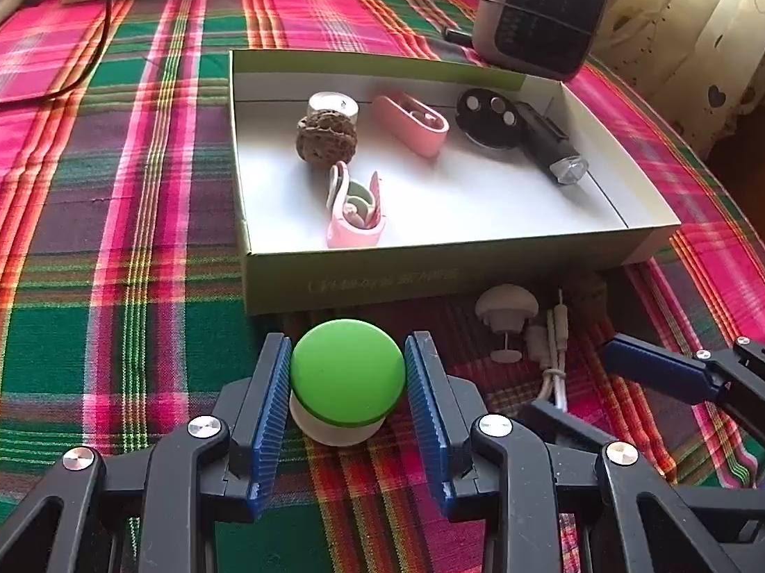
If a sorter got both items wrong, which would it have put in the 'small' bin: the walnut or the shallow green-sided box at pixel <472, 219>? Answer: the shallow green-sided box
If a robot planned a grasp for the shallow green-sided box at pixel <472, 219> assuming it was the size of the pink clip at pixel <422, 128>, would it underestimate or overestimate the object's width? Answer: underestimate
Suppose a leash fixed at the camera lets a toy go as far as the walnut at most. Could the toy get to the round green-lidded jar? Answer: yes
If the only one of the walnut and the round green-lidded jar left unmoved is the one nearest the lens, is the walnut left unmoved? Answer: no
